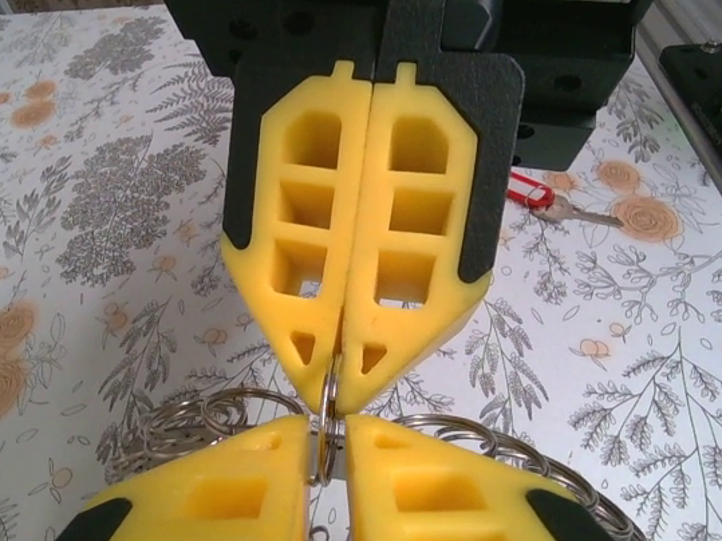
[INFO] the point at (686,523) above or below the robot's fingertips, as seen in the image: below
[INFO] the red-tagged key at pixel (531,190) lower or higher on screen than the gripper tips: higher
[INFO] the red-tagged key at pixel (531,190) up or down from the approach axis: down
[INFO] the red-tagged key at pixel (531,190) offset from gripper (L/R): right: 14 cm
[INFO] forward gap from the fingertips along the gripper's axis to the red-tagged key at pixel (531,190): 26 cm
